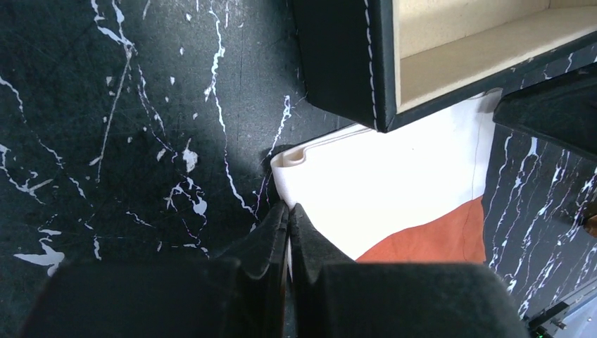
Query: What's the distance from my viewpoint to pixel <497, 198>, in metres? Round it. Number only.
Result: 0.25
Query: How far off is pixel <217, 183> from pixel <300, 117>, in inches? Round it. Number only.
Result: 2
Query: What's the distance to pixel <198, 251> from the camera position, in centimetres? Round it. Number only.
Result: 14
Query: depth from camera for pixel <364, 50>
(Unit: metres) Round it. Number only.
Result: 0.09
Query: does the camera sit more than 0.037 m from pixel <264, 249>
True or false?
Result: true
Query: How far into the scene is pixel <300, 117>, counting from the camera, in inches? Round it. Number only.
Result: 5
